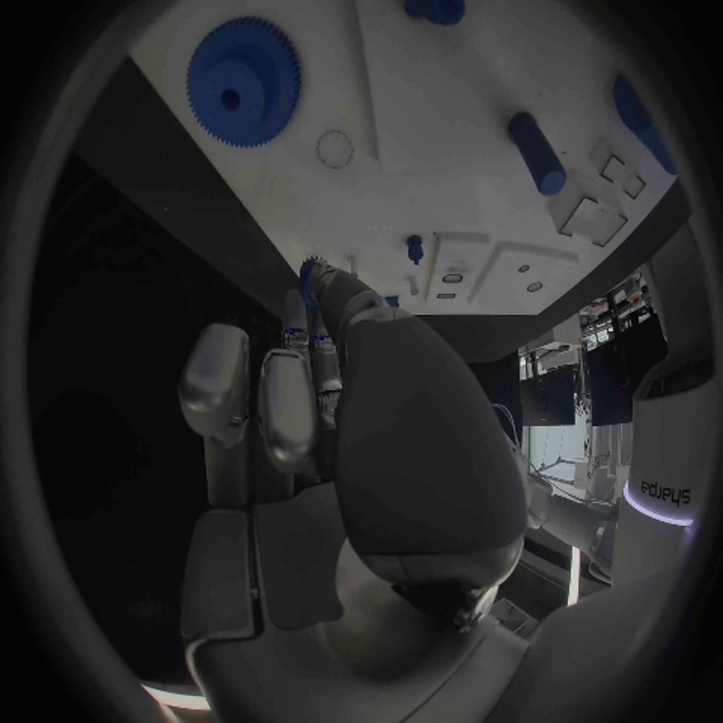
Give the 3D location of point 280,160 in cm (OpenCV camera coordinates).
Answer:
(-5.1, -10.8, 10.5)

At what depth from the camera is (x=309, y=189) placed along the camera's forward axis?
12.8 cm

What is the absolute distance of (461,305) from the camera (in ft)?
0.919

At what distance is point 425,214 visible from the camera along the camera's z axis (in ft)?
0.478

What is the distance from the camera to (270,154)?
9.9 centimetres

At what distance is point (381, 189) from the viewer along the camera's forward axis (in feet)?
0.420

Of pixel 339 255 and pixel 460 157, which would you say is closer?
pixel 460 157

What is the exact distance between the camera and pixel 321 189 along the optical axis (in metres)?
0.129

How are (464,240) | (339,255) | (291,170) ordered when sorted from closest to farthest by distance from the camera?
(291,170) → (464,240) → (339,255)

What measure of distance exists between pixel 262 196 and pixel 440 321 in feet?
1.053

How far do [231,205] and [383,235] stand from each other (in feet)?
0.457

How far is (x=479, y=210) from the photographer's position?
130 millimetres

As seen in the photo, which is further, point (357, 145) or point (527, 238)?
point (527, 238)

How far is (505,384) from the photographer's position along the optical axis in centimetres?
120.6

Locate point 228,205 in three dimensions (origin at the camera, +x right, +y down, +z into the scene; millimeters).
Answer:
(-111, -108, 135)

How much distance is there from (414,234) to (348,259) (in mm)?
74

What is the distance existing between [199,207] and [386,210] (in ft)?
0.546

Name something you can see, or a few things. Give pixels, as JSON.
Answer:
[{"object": "gear", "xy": [240, 83]}]
